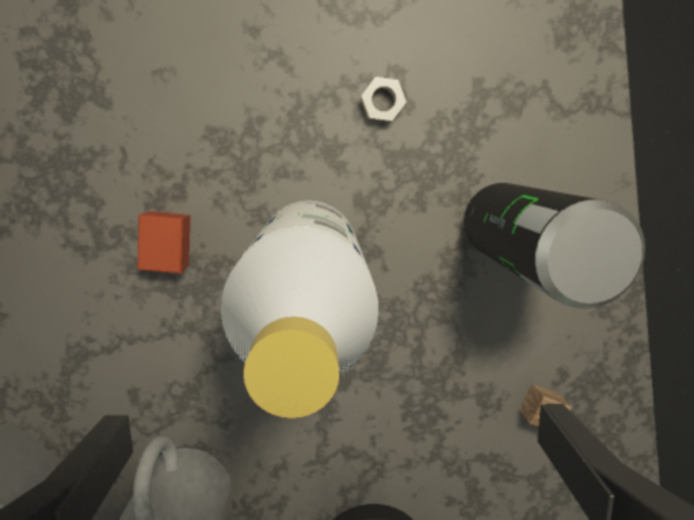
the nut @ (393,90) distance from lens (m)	0.332
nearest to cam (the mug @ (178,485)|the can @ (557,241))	can
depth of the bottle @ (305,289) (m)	0.189
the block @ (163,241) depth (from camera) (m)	0.336
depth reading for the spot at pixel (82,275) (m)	0.362
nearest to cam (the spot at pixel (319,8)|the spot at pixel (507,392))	spot at pixel (319,8)
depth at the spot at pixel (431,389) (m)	0.394
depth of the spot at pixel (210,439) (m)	0.394
